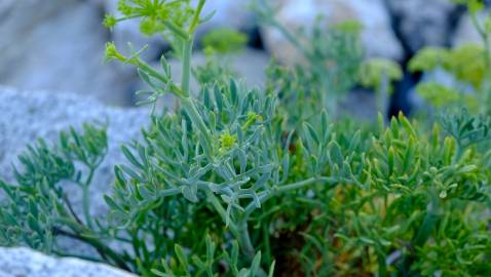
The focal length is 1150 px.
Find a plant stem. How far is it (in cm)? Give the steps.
Position in the image: (288, 189)
Opposite edges: (244, 209), (341, 179)
Apparent span = sqrt((341 - 244)**2 + (209 - 179)**2) = 102 px
Actual span ~ 8.0 cm
Distance from the camera = focal length * actual span / apparent span = 1150 * 8.0 / 102 = 90.2 cm
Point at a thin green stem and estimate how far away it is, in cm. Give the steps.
Position in the image: (87, 199)
Opposite edges: (87, 226), (89, 168)
Apparent span = sqrt((89 - 87)**2 + (226 - 168)**2) = 58 px
Actual span ~ 5.0 cm
Distance from the camera = focal length * actual span / apparent span = 1150 * 5.0 / 58 = 99.1 cm
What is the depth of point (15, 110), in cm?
119.7
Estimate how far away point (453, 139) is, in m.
0.972
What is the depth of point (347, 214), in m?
1.014
